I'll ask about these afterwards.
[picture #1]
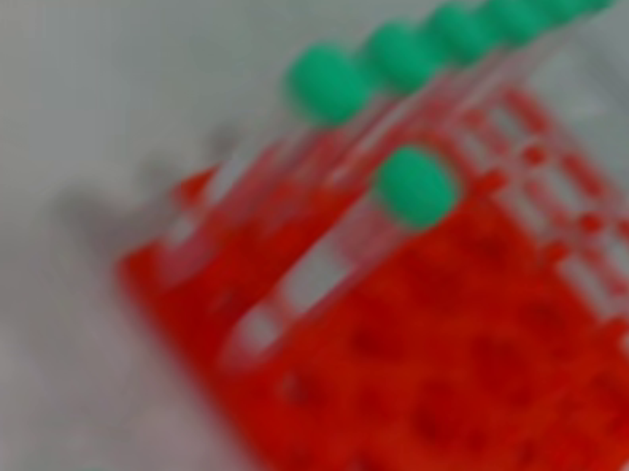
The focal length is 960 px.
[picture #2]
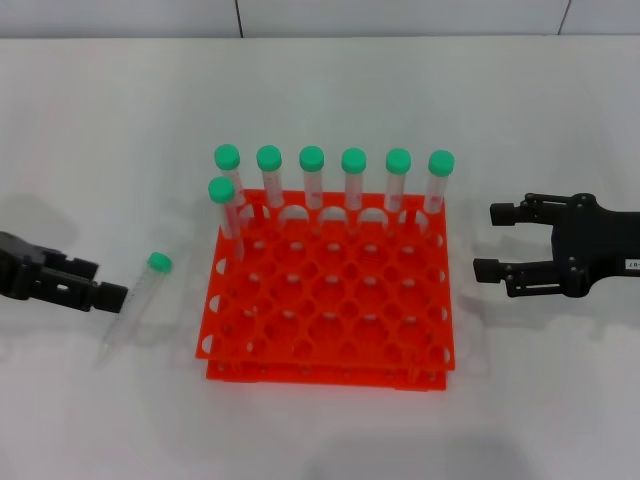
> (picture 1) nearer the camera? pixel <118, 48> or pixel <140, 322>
pixel <140, 322>
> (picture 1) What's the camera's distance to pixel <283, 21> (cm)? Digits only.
44.6
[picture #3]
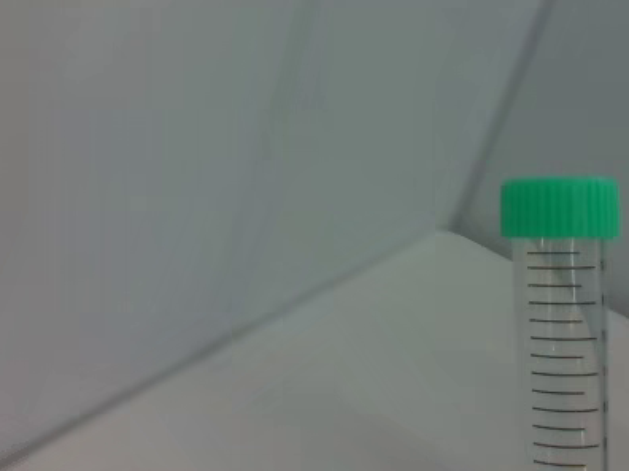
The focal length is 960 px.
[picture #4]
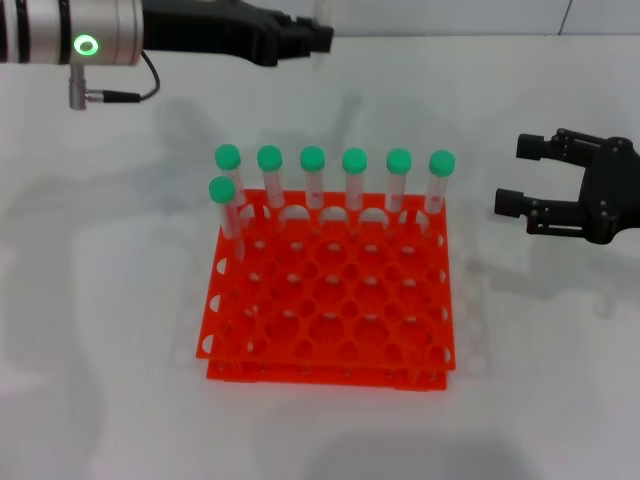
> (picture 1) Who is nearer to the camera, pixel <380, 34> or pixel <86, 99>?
pixel <380, 34>
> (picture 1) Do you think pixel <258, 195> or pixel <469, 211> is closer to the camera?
pixel <258, 195>
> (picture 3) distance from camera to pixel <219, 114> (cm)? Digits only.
45.8
